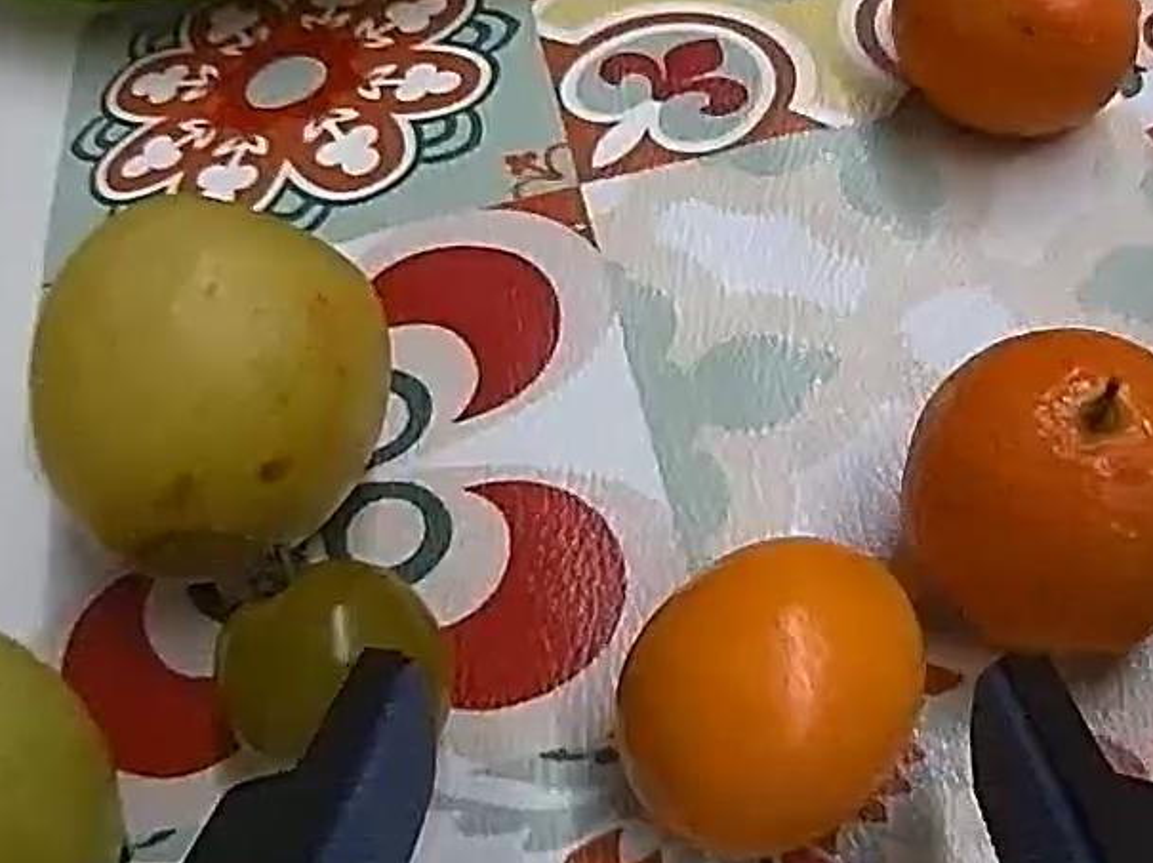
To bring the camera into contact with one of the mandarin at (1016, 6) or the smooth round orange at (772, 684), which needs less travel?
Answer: the smooth round orange
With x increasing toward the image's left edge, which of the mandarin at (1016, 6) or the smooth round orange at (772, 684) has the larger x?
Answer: the smooth round orange
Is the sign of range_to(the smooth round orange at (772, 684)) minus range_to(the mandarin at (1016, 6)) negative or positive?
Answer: negative
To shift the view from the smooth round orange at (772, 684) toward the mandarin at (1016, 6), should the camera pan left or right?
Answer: right
